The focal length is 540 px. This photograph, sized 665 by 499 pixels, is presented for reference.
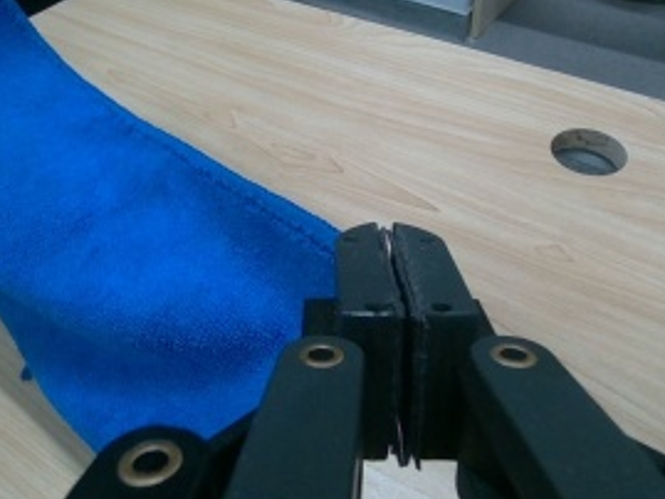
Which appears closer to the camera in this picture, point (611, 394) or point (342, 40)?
point (611, 394)

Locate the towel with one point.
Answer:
(87, 245)

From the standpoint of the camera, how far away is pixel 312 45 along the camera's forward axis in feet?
1.57

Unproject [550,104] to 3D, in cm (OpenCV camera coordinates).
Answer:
(16.4, -10.9, 39.9)

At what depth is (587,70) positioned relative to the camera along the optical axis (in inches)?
55.02

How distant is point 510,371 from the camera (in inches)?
2.64

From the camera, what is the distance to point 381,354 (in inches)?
3.15

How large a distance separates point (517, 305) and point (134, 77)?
0.37 meters

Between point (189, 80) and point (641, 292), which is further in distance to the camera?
point (189, 80)

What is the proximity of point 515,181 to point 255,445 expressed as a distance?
1.075 feet

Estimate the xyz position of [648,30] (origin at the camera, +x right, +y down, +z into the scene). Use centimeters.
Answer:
(90.3, -62.5, 149.5)

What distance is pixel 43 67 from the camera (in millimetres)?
222

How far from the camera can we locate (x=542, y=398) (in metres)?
0.06

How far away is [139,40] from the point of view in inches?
19.88

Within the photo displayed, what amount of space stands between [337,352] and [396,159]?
31.3 cm

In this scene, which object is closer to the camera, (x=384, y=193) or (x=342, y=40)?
(x=384, y=193)

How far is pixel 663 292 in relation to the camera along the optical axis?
0.29 m

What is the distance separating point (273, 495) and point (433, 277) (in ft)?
0.16
